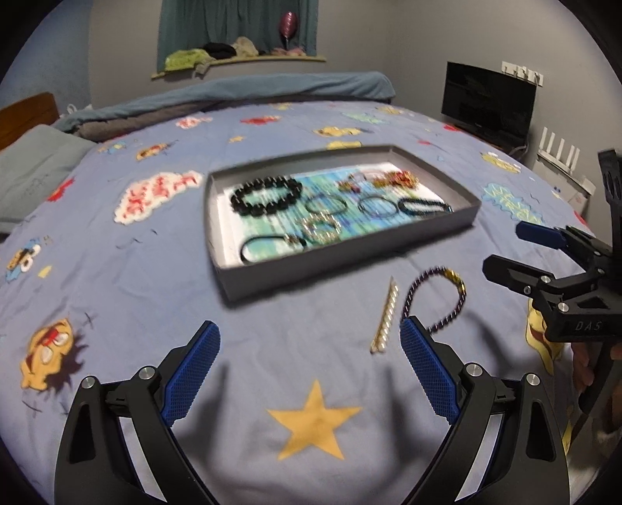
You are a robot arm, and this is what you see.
measured depth of the surface at (149, 282):
18.7 cm.
more remote of the surface at (313, 202) and the surface at (390, 348):
The surface at (313, 202).
depth of the surface at (318, 321):
16.4 cm.
depth of the surface at (445, 389):
6.3 cm.
